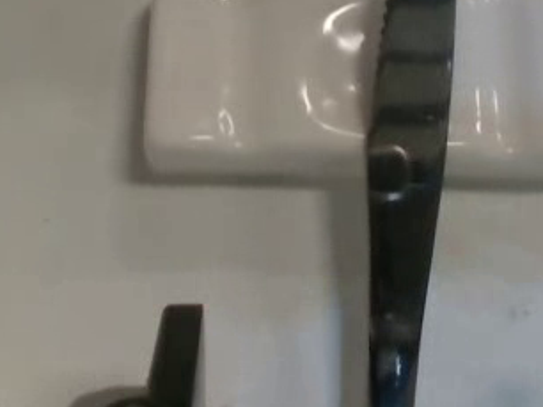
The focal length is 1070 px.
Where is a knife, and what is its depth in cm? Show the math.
Location: (407, 91)
Endpoints: (367, 160), (443, 167)
Apparent span = √((443 - 367)² + (167 - 160)²) = 76 px
Actual span ≈ 1.6 cm
Depth = focal length · actual span / apparent span = 1070 · 1.6 / 76 = 22.5 cm
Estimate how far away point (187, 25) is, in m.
0.229
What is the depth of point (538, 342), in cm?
23.2
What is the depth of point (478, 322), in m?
0.233
